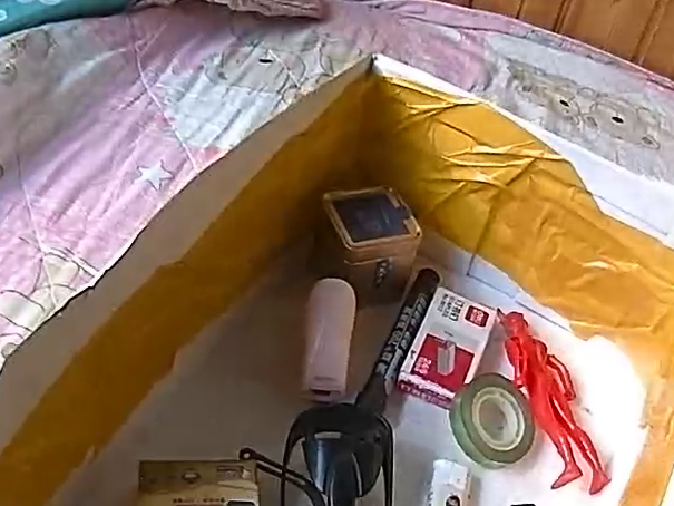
**Question:** Laying a cloth over one half of the frame, right or left, which half leaves the red staple box at <446, 356> uncovered?
**Answer:** Left

**Question:** If the pink stapler should be pushed toward the green tape roll, do the fingers go on its right or left side in the camera image?
**Answer:** Left

**Question:** Could the gripper sweep through the whole left half of the photo and hit the part of the open cardboard box at <156, 313>?
**Answer:** Yes

**Question:** Is more or less of the open cardboard box at <156, 313> found on the photo's right half than on its left half?
**Answer:** Less

**Question:** Which word wrongly describes where the green tape roll is relative to the pink stapler, left or right?
**Answer:** Left

